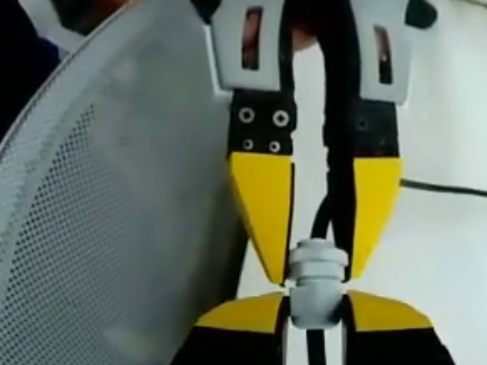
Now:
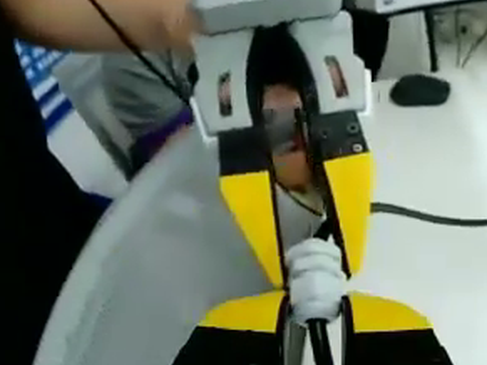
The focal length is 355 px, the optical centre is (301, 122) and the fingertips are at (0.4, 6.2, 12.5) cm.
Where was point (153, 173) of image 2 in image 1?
[109, 37]
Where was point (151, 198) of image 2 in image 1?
[105, 65]
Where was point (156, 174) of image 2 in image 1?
[113, 40]
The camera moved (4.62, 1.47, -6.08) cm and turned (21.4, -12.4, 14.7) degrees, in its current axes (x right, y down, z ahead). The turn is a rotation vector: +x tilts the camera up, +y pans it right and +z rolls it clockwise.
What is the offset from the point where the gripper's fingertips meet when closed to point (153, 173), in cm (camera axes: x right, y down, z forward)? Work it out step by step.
Match in image 1: (109, 37)
Lens distortion: too large to triangulate
Estimated depth ~ 30.8 cm
Right of the camera ~ -13.8 cm
Down from the camera ~ 4.7 cm
Offset = (right, down, depth) - fingertips = (-13.8, 4.7, 30.8) - (0.4, 6.2, 12.5) = (-14.2, -1.5, 18.3) cm
Is that point where the fingertips would close? no
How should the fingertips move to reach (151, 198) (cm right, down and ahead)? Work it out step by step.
Match in image 1: (105, 65)
Lens distortion: too large to triangulate
Estimated depth ~ 29.6 cm
Right of the camera ~ -13.6 cm
Down from the camera ~ 6.8 cm
Offset = (right, down, depth) - fingertips = (-13.6, 6.8, 29.6) - (0.4, 6.2, 12.5) = (-14.0, 0.6, 17.1) cm
Is that point where the fingertips would close? no
